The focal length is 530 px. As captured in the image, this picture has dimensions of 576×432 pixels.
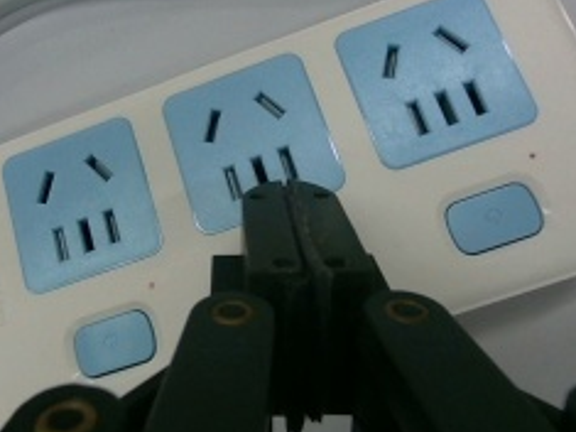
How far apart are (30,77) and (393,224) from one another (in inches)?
4.79

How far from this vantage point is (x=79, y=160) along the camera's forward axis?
0.398 feet

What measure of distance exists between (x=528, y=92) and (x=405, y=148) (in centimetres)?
2.8

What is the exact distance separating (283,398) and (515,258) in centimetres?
5.9

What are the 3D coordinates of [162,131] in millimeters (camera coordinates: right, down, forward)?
(-29, -20, 121)

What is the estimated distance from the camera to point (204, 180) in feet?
0.386

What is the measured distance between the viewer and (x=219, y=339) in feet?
0.215

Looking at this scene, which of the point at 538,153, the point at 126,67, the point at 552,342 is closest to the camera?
the point at 538,153

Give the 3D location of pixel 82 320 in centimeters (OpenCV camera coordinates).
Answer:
(-4.6, 2.3, 11.5)

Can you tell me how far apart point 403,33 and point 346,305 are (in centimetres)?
7.1

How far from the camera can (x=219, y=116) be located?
0.120m

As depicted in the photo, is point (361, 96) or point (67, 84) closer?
point (361, 96)

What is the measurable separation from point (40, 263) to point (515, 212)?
0.339 feet

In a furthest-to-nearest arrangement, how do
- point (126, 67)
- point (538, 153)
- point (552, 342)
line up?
point (126, 67) > point (552, 342) > point (538, 153)

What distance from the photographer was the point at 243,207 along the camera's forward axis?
3.62 inches

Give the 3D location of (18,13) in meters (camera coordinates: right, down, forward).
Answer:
(-0.088, -0.066, 0.163)

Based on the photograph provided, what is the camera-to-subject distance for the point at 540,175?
112 millimetres

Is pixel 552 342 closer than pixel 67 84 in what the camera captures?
Yes

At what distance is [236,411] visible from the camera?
5.5 cm

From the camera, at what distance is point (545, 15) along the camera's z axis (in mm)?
118

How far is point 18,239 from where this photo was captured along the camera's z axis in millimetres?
119
